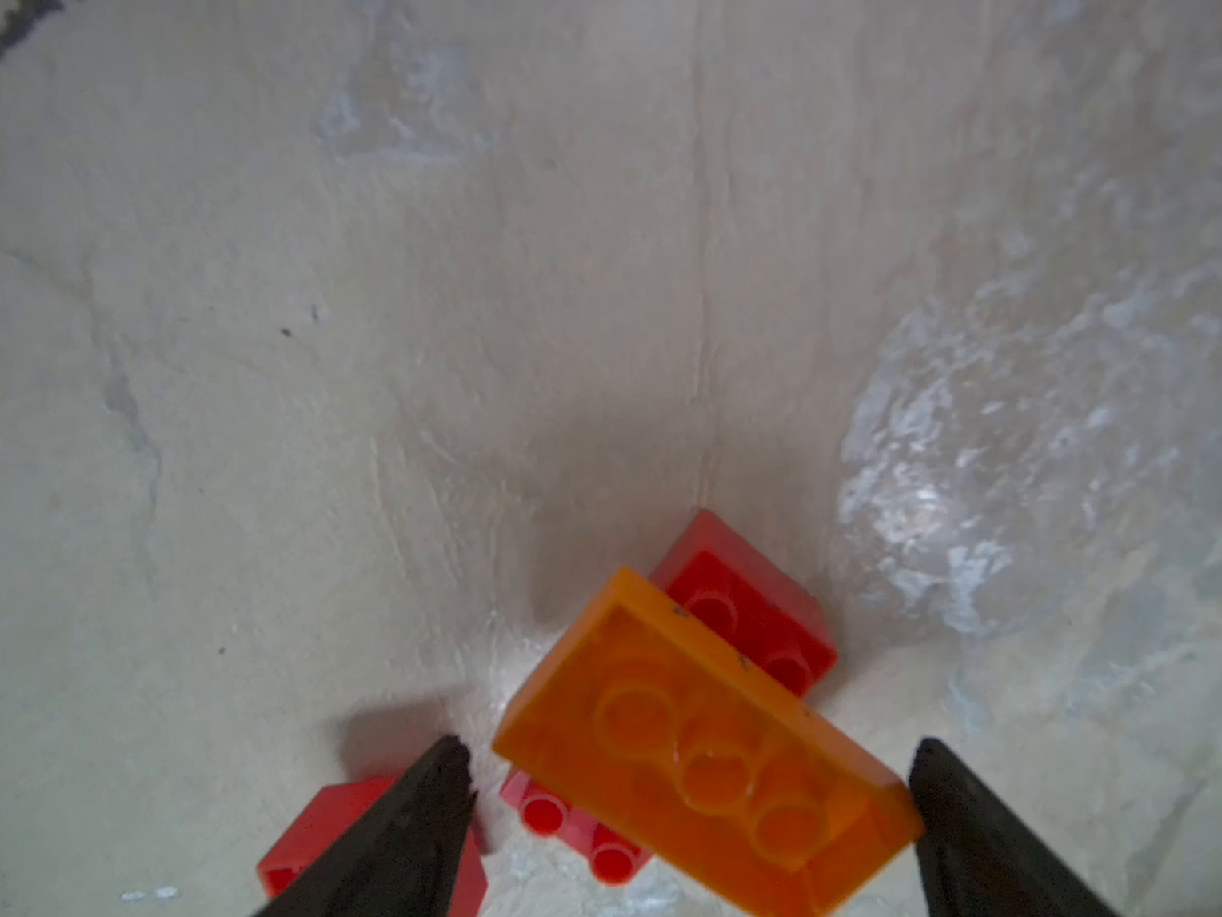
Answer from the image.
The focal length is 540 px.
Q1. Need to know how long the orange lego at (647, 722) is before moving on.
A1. roughly 6.0 cm

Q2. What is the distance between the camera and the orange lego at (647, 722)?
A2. roughly 8.0 cm

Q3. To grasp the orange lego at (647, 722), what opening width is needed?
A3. roughly 3.1 cm

